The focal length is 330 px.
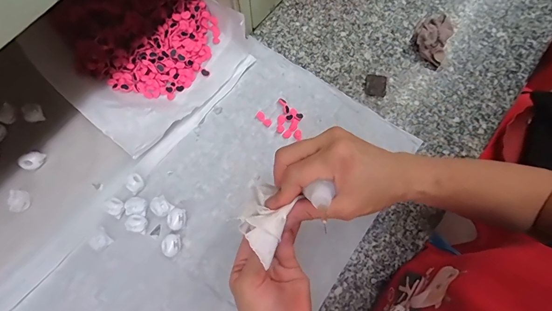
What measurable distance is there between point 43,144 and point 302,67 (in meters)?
0.354

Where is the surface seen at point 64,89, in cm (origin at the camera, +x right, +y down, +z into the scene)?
(-26.7, -8.2, 41.1)

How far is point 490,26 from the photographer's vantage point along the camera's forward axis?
19.56 inches

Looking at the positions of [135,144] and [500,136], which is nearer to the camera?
[135,144]

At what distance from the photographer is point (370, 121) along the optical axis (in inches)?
17.71

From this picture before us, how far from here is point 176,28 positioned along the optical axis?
0.434m

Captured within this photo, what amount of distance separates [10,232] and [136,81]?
0.232 metres

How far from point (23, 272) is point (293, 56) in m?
0.436

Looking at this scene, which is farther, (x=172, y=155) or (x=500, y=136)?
(x=500, y=136)

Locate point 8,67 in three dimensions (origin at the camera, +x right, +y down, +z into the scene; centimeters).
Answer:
(-35.0, -11.5, 42.8)

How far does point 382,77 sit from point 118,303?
0.447m

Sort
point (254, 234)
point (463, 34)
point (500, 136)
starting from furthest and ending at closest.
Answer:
point (500, 136)
point (463, 34)
point (254, 234)

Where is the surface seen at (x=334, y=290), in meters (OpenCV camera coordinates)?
(0.070, 0.161, 0.391)

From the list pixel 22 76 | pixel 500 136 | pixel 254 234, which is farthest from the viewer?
pixel 500 136

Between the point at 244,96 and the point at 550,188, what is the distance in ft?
1.190

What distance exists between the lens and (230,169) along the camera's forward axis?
1.404 feet

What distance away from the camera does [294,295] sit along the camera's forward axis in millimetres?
277

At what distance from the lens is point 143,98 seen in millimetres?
428

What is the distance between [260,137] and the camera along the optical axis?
0.440 m

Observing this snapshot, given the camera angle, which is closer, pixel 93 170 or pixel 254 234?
pixel 254 234

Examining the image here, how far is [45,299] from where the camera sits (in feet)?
1.239

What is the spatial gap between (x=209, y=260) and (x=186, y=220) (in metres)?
0.056

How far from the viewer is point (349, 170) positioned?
249 millimetres
